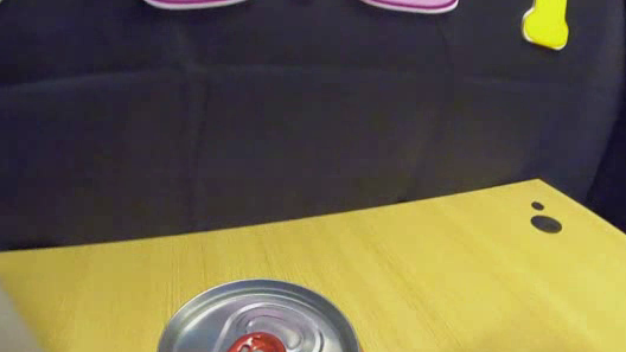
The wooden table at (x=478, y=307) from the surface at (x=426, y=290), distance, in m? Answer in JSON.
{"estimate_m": 0.066}
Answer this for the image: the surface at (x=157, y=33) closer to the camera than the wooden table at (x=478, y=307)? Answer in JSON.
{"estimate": true}
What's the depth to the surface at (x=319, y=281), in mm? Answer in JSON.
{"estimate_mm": 412}
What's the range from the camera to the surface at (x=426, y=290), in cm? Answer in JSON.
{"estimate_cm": 40.0}
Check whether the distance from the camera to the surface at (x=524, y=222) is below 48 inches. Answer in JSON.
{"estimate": true}
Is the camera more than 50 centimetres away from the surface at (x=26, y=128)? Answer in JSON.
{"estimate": false}
